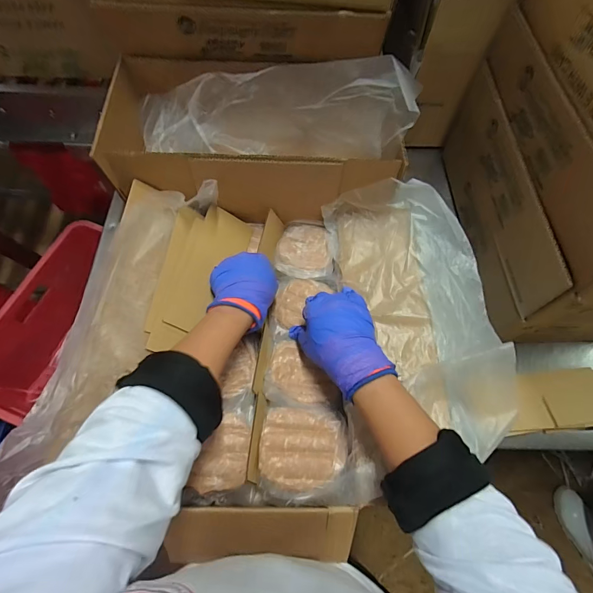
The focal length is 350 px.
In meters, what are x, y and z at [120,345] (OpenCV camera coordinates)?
(-0.190, 0.053, 0.375)

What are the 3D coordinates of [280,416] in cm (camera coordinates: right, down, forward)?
(-1.9, 14.1, 41.3)

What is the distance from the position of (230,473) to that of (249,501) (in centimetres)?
5.2

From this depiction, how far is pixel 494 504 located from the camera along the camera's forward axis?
0.278 meters

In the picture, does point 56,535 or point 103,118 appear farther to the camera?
point 103,118

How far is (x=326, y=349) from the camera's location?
0.384m

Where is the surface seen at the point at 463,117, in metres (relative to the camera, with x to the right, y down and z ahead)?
(0.291, -0.312, 0.612)

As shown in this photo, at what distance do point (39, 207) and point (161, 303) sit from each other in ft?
5.437

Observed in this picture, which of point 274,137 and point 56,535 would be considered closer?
point 56,535

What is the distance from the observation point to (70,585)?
182 millimetres

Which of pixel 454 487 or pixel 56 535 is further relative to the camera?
pixel 454 487

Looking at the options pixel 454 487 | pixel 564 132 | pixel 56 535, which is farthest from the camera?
pixel 564 132

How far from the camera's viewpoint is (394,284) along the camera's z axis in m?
0.473

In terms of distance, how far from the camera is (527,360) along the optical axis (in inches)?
21.45

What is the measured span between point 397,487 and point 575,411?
353 millimetres

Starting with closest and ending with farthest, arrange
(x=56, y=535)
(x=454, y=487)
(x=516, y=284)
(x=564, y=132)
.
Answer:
(x=56, y=535) → (x=454, y=487) → (x=564, y=132) → (x=516, y=284)

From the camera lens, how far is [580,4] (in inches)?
14.65

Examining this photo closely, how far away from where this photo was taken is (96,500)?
214 millimetres

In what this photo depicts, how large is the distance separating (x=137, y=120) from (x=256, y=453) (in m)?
0.551

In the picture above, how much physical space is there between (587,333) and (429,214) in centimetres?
28.8

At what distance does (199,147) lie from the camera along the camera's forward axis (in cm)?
53.0

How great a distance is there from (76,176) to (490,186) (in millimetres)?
1226

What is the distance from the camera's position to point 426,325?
437mm
